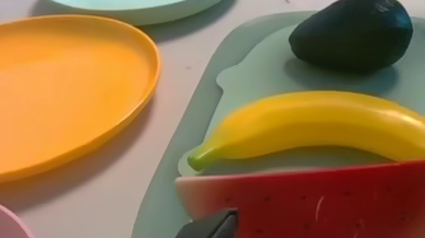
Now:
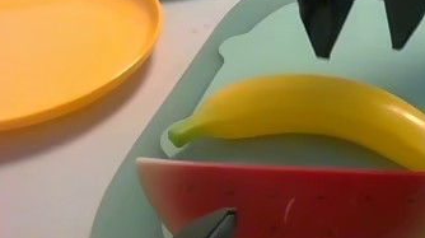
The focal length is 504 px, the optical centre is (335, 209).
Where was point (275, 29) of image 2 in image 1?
[265, 57]
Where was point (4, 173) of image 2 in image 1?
[35, 216]
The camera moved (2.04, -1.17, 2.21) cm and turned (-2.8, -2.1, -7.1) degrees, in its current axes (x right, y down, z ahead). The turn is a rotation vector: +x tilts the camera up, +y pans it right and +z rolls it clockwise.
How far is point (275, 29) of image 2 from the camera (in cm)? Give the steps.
Match in image 1: (265, 57)
Lens distortion: small
Without the rotation = (265, 57) rotated by (2.8, 2.1, 7.1) degrees = (304, 24)
Parallax in x = 304 - 275 = 29 px
Pixels from centre = 304 - 335 = -31 px
Depth = (focal length * move right - pixels from centre * move ahead) / parallax = (504 * 2.04 - (-31) * 2.21) / 29 = (1028.16 - (-68.51)) / 29 = 1096.67 / 29 = 37.8 cm
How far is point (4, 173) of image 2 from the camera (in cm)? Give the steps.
Match in image 1: (35, 216)
Lens distortion: small
Without the rotation = (35, 216) rotated by (2.8, 2.1, 7.1) degrees = (62, 156)
Parallax in x = 62 - 4 = 58 px
Pixels from centre = 62 - 335 = -273 px
Depth = (focal length * move right - pixels from centre * move ahead) / parallax = (504 * 2.04 - (-273) * 2.21) / 58 = (1028.16 - (-603.33)) / 58 = 1631.49 / 58 = 28.1 cm
